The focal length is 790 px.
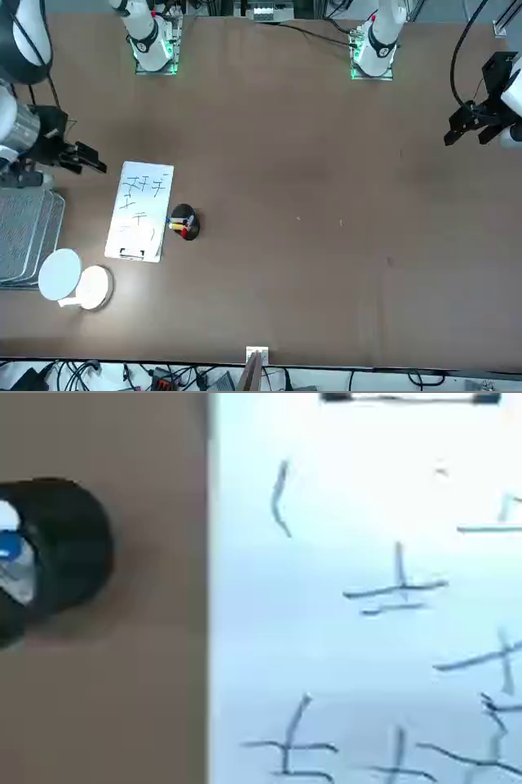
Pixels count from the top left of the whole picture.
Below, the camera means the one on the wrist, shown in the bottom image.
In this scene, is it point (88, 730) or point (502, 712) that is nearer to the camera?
point (502, 712)

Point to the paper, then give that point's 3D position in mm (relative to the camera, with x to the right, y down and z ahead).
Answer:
(418, 600), at (89, 7, 445)

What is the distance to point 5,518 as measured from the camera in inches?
14.48

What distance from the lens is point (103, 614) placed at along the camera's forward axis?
0.491m

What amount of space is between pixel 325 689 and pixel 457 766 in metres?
0.089

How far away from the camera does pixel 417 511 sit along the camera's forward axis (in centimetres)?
43.8

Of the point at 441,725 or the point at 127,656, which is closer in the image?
the point at 441,725

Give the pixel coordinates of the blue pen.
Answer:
[5, 553]

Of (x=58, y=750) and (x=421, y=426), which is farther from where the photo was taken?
(x=58, y=750)

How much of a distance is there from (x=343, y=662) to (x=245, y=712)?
0.224 feet

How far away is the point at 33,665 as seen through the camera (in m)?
0.507

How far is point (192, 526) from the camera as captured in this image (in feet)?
1.539

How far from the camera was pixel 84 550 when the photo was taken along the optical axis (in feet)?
1.458

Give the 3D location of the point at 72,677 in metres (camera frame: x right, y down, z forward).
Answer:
(-0.120, 0.057, 0.502)

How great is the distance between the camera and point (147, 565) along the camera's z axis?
479 millimetres

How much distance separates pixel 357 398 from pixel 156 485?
12.8cm

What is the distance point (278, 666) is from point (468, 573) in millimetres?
122

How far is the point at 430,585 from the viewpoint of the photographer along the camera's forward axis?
443 millimetres

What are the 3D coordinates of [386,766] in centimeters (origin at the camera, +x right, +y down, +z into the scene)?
(7.5, 10.6, 46.5)
